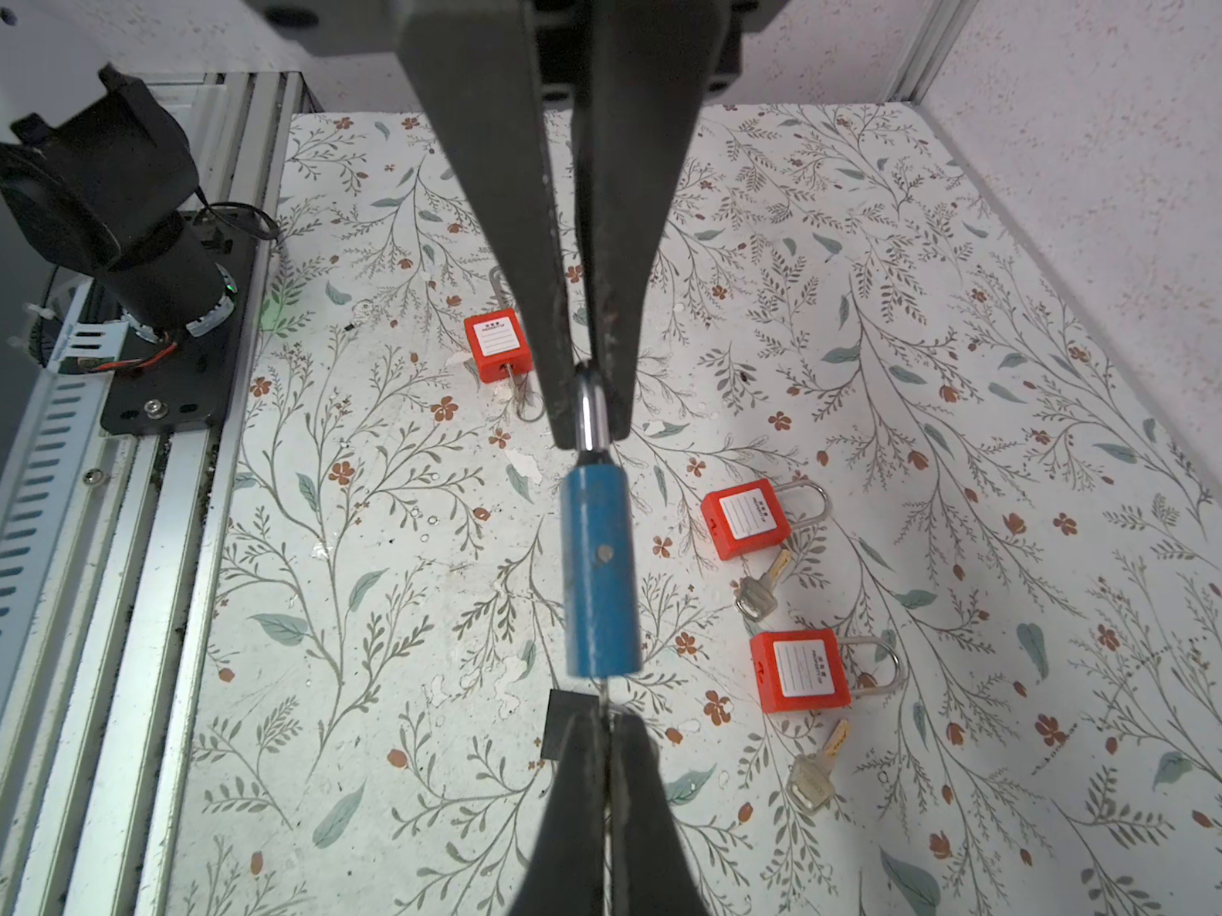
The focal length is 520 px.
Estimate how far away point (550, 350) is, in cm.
10.6
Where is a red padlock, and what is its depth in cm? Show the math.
Position in the image: (750, 525)
Opposite edges: (758, 480), (777, 544)
Apparent size = √((777 − 758)² + (544 − 480)²) = 67 px
Physical size ≈ 4.1 cm
Depth = focal length × physical size ÷ apparent size = 520 × 4.1 ÷ 67 = 31.8 cm
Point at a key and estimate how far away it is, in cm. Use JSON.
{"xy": [812, 789], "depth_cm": 28.2}
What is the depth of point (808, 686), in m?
0.288
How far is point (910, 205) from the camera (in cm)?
53.6
